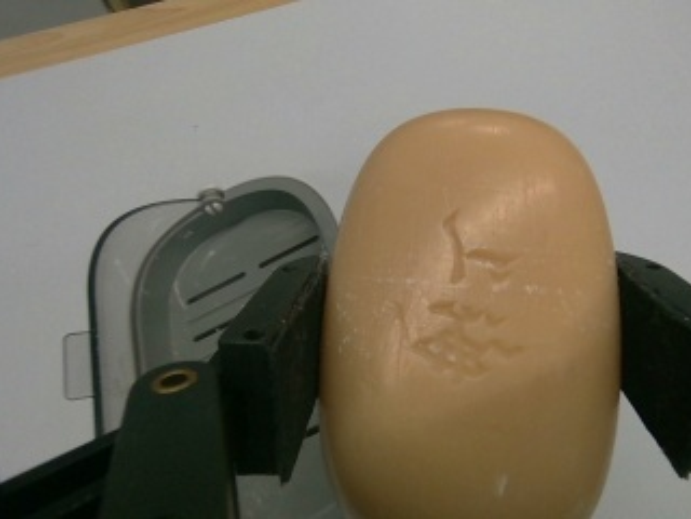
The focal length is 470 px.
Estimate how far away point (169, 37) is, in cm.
30.1
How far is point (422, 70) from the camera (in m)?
0.29
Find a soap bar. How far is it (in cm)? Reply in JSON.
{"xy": [469, 368], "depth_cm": 7.6}
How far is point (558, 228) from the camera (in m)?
0.09
